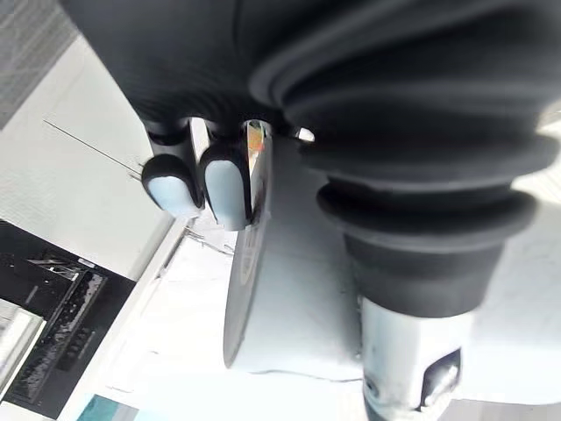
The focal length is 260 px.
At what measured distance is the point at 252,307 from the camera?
0.090 m

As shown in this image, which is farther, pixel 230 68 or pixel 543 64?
pixel 230 68

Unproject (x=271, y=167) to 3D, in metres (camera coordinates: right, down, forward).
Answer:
(-0.007, -0.017, 0.095)

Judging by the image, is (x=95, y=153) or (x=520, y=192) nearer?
(x=520, y=192)

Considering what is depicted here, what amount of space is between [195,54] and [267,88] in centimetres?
1.8

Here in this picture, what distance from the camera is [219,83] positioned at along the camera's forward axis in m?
0.069

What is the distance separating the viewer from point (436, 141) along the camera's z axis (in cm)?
4.8

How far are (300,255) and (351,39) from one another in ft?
0.198

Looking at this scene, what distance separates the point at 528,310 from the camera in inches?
3.63

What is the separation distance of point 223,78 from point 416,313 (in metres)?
0.076

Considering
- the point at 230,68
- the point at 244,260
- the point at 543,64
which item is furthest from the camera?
the point at 244,260

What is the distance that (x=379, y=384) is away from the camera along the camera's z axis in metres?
0.079

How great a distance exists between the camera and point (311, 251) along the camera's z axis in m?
0.087

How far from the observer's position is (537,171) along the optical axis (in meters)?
0.057

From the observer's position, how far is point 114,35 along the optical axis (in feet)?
0.203

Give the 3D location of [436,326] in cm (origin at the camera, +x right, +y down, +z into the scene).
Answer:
(3.6, 2.8, 6.6)

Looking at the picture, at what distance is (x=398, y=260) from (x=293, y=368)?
0.064m

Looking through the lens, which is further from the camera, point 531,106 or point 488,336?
point 488,336

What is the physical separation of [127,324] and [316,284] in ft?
3.878

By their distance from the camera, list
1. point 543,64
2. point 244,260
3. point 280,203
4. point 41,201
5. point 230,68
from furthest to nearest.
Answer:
point 41,201 → point 244,260 → point 280,203 → point 230,68 → point 543,64

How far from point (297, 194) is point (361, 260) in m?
0.032

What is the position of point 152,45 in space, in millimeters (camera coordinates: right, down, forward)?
(-32, -40, 63)

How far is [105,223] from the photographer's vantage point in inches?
39.93
